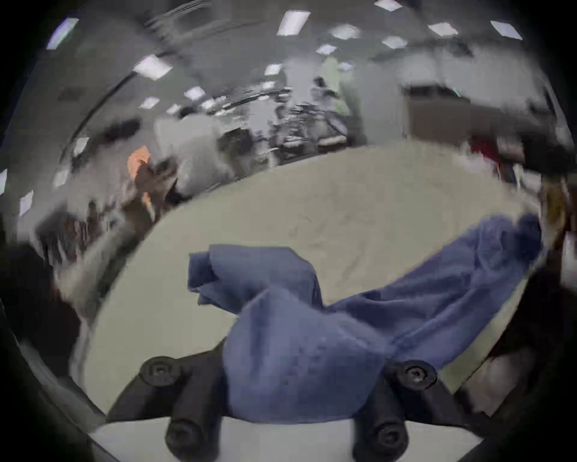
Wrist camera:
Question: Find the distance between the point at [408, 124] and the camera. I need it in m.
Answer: 0.973 m.

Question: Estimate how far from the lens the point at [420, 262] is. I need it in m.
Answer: 0.228 m.

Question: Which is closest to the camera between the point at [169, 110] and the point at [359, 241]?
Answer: The point at [359, 241].

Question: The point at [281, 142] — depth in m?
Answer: 3.480 m.

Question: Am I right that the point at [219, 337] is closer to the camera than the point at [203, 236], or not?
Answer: Yes.

